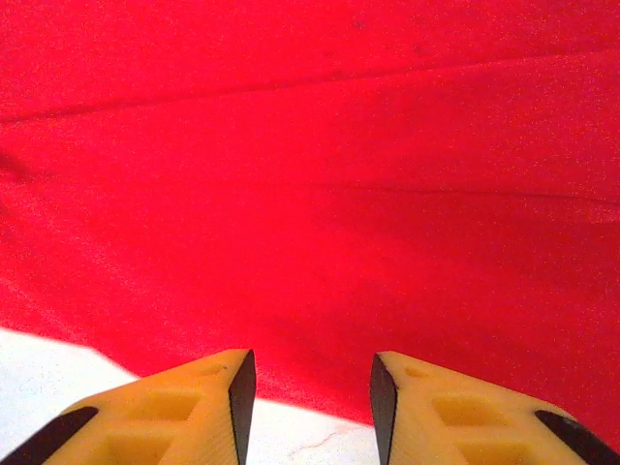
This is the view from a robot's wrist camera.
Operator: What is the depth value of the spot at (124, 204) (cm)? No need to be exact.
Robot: 17
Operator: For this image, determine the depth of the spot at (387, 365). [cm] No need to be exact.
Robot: 8
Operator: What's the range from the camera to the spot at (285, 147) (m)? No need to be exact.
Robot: 0.14
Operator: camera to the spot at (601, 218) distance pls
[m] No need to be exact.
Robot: 0.11
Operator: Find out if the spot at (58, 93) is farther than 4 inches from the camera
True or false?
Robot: true
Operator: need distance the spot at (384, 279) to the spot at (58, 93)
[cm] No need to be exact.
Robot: 17
